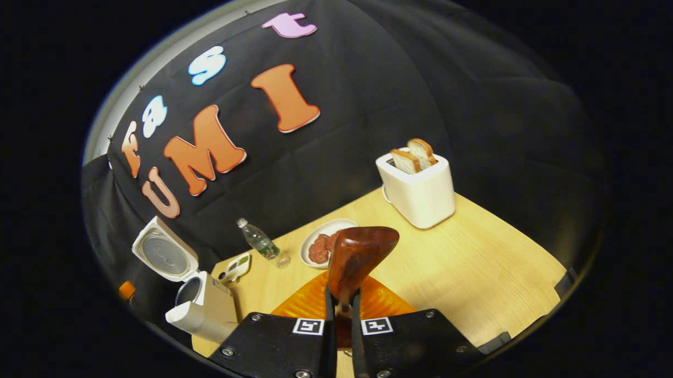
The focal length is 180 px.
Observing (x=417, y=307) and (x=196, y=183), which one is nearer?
(x=417, y=307)

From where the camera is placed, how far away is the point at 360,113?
57.9 centimetres

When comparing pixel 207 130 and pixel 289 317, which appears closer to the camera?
pixel 289 317

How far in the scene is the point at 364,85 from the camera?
52.9 centimetres

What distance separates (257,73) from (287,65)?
11.4 centimetres

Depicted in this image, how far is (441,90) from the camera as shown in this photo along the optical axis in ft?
1.530

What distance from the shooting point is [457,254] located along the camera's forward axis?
268 millimetres

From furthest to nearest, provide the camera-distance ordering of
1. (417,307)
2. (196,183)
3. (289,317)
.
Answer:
(196,183)
(417,307)
(289,317)

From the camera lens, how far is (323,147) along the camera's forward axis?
2.022 feet

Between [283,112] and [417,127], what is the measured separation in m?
0.517

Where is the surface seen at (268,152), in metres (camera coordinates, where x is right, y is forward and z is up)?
(-0.248, 0.593, 0.151)

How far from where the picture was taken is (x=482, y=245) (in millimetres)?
246

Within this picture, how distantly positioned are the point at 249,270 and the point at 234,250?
0.253 m

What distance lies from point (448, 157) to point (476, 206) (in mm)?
439

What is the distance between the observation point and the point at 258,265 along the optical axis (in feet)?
1.889

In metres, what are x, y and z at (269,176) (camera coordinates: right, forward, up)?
(-0.252, 0.629, 0.056)

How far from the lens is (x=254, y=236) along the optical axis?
460mm

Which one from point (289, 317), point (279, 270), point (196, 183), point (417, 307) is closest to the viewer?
point (289, 317)

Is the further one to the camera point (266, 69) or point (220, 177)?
point (220, 177)

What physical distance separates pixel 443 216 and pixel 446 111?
48.1 centimetres

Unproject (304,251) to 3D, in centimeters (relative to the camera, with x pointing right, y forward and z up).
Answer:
(-10.0, 50.9, -22.0)

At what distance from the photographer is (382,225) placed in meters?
0.480

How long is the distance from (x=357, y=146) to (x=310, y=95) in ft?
0.898
